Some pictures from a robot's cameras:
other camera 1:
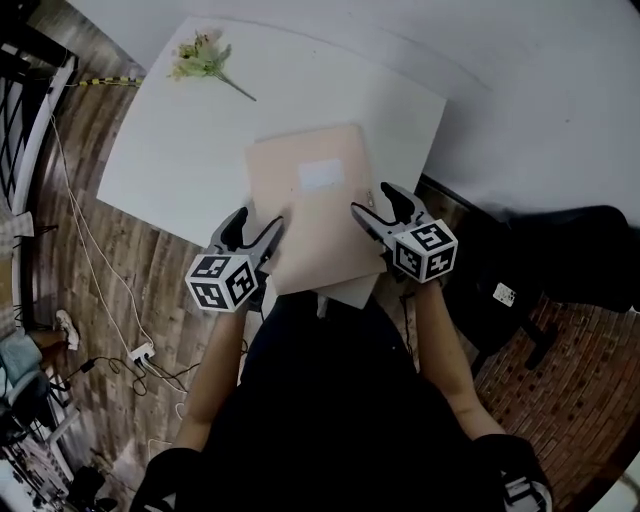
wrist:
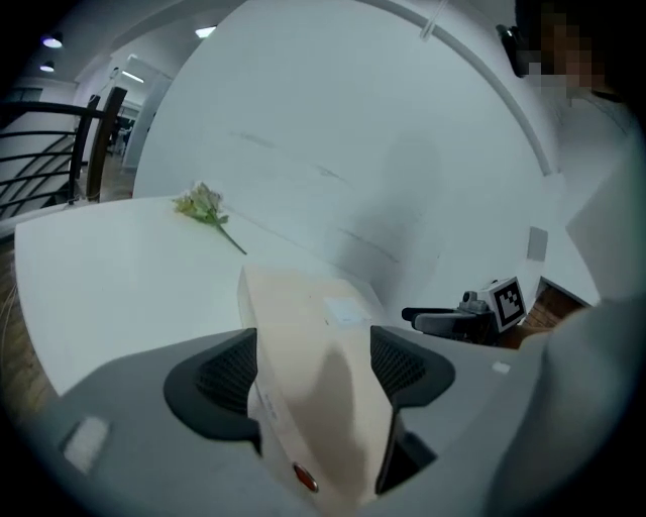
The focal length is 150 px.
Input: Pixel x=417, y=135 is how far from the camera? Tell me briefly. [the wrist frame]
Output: About 43.0 cm.
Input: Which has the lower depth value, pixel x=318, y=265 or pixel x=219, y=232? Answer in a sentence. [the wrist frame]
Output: It looks like pixel x=219, y=232 is nearer.
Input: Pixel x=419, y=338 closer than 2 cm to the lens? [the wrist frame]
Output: No
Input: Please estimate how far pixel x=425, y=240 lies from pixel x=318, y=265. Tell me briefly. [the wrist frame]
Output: Best guess: 45.2 cm.
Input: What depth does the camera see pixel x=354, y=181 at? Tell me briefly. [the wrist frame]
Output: Estimated at 50.0 cm.
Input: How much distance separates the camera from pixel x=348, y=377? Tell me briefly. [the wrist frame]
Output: Roughly 12.7 cm from the viewpoint.
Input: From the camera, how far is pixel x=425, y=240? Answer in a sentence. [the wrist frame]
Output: Pixel x=425, y=240 sits about 55.6 cm away.
